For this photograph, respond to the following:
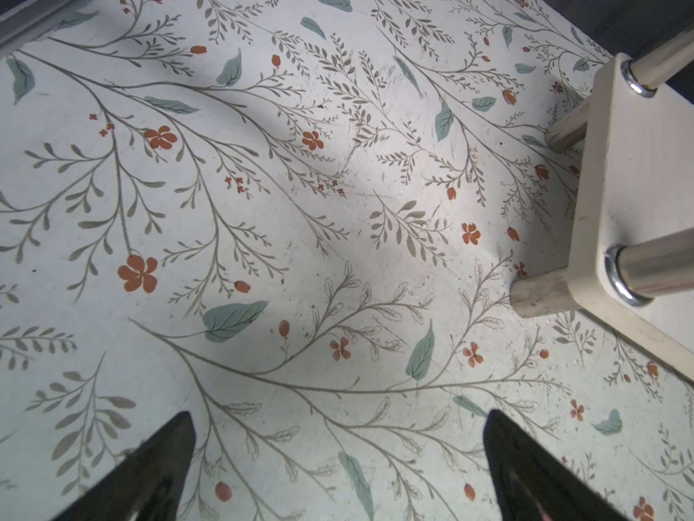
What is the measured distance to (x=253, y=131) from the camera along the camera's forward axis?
0.185 meters

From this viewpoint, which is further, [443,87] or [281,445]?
[443,87]

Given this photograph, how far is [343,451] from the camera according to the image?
150mm

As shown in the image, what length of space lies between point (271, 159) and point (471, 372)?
0.576ft

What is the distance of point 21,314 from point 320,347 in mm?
136

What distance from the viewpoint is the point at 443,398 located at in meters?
0.174

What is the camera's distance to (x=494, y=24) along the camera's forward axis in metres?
0.303

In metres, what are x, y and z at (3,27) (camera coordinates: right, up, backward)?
(-0.188, 0.119, -0.155)

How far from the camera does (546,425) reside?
19.0 centimetres

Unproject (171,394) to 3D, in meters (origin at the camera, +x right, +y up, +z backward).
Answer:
(-0.082, -0.058, -0.135)

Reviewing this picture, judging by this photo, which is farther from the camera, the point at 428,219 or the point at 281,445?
the point at 428,219

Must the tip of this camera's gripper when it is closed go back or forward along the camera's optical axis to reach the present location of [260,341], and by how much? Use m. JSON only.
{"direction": "forward", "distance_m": 0.058}

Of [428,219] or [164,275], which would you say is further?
[428,219]

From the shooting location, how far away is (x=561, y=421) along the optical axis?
193mm

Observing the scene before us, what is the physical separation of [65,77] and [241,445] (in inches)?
8.20

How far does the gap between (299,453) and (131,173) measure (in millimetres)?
163

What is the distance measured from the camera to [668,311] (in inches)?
6.05

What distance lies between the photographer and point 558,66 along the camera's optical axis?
0.315 meters

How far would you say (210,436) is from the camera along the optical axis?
0.135 meters

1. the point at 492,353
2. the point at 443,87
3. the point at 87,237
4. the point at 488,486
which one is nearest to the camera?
the point at 87,237

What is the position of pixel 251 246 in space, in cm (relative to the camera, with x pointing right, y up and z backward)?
(-5.4, 0.8, -16.5)

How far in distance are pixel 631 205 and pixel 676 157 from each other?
0.074 meters

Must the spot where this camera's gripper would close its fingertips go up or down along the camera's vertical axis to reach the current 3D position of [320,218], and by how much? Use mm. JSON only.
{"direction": "up", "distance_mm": 75}

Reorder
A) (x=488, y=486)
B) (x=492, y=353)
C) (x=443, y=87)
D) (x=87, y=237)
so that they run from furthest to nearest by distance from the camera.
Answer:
(x=443, y=87)
(x=492, y=353)
(x=488, y=486)
(x=87, y=237)

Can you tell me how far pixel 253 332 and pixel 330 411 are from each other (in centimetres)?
5.6

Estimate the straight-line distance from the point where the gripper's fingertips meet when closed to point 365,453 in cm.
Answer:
7.4

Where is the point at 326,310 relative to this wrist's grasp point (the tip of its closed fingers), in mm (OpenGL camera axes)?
(-8, 24, -73)
